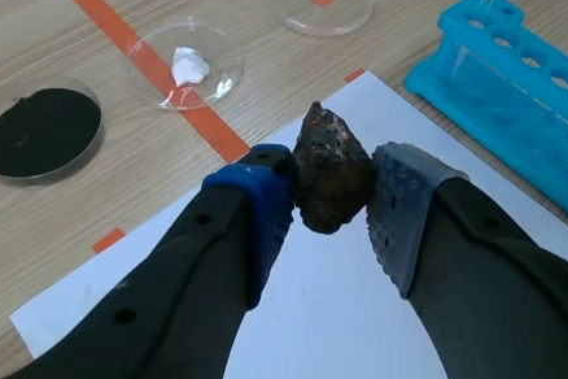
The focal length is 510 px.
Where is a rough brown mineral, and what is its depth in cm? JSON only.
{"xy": [335, 169], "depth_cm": 14.0}
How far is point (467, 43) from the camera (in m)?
0.32
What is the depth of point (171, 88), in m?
0.37
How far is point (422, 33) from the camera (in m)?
0.42
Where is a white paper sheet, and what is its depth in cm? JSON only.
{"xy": [335, 364], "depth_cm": 27.4}
